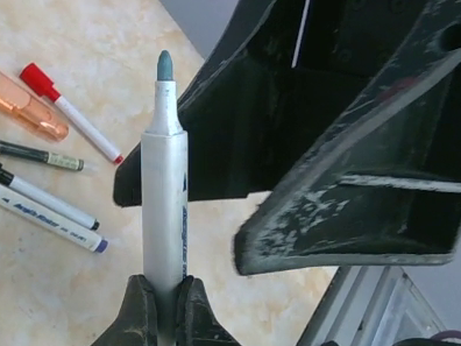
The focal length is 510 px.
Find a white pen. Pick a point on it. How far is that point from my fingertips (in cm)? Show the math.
Where the fingertips would meet: pixel (170, 291), depth ≈ 14.9 cm
White pen: pixel (163, 139), depth ≈ 12.7 cm
Ahead = object depth - fingertip depth = 12.7 - 14.9 = -2.2 cm
Right of the fingertips ≈ -0.2 cm
Down from the fingertips ≈ -4.1 cm
Straight-line distance = √(ahead² + right² + down²) = √((-2.2)² + (-0.2)² + (-4.1)²) = 4.7 cm
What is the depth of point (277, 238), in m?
0.12
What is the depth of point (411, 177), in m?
0.14
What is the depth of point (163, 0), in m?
0.58
